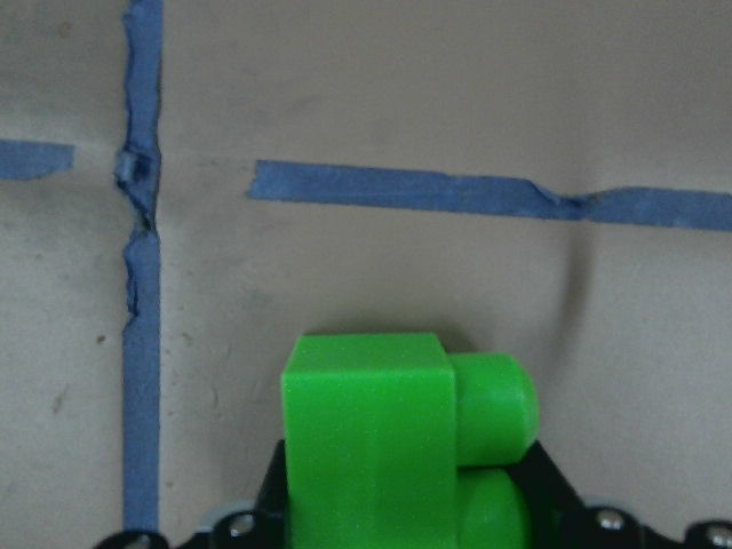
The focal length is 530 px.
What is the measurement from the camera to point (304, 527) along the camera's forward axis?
0.382ft

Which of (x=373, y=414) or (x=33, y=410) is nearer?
(x=373, y=414)

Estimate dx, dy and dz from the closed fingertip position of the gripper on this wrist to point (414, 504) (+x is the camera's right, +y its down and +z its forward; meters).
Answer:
(-0.002, -0.007, -0.043)

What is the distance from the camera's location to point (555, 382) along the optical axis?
15.0 centimetres

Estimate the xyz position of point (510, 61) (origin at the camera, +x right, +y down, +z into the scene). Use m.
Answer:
(0.036, -0.054, 0.135)

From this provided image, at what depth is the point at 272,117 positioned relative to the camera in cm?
13.7

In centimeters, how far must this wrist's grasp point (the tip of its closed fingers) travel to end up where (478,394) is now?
4.9

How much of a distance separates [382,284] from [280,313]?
0.095 ft

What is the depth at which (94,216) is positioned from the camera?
14.0 cm

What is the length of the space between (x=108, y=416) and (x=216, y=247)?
58mm

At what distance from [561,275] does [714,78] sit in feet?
0.209

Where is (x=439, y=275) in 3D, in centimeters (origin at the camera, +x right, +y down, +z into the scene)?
(1.9, 0.0, 14.4)

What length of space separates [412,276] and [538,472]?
0.058 meters

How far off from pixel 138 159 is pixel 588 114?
0.384 ft

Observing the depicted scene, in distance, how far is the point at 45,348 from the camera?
0.479 feet

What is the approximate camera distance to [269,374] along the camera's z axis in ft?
0.485

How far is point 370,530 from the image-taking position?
117mm

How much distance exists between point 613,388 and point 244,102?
5.01 inches

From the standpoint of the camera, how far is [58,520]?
0.508 ft

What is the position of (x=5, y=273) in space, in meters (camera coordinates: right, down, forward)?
(-0.098, 0.000, 0.142)

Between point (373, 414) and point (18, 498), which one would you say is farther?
point (18, 498)

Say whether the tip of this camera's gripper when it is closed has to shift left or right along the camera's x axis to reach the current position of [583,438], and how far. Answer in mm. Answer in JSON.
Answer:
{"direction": "right", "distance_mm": 50}

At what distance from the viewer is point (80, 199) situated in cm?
13.9
